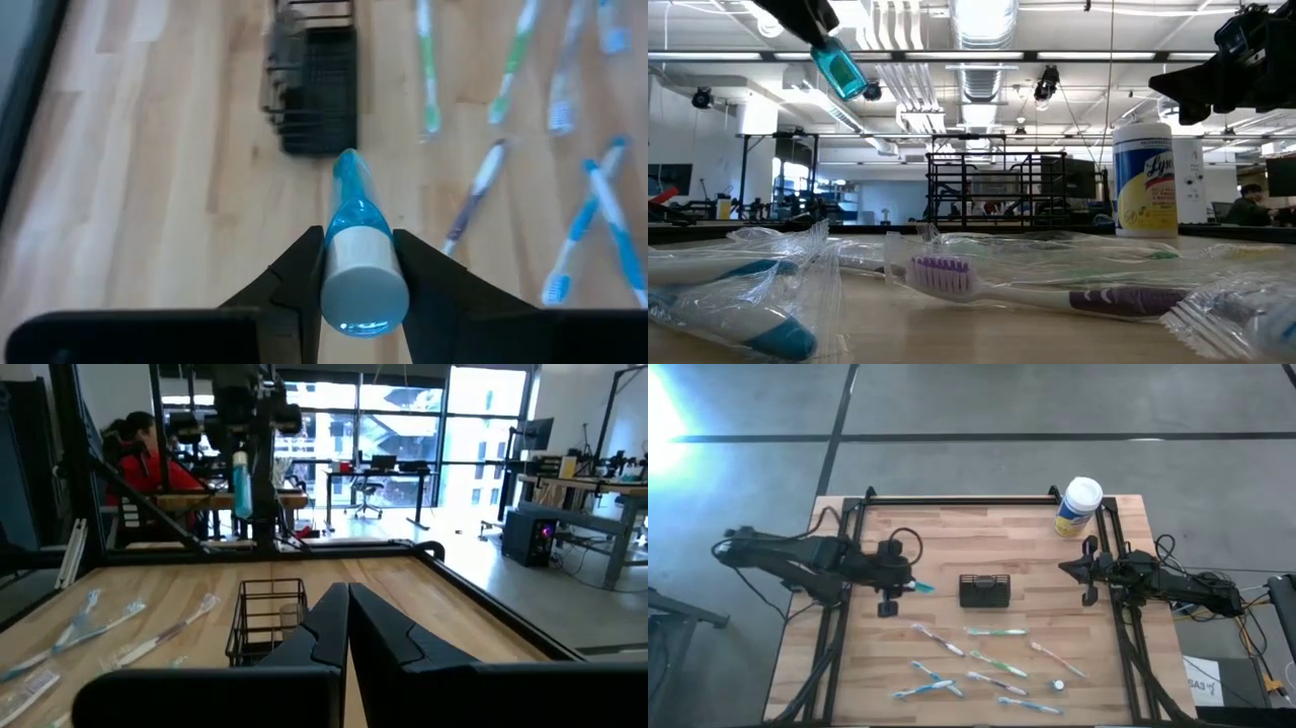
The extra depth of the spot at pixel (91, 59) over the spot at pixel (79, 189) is 6.1 cm.
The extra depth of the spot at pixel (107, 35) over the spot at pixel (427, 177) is 11.3 cm.
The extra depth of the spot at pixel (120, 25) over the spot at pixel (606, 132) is 13.0 cm.
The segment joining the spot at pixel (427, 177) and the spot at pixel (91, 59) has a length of 47.1 cm.
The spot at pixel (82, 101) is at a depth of 42.8 cm.
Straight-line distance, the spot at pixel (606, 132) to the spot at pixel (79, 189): 58.4 cm.
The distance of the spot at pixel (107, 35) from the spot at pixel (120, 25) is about 2.2 cm.
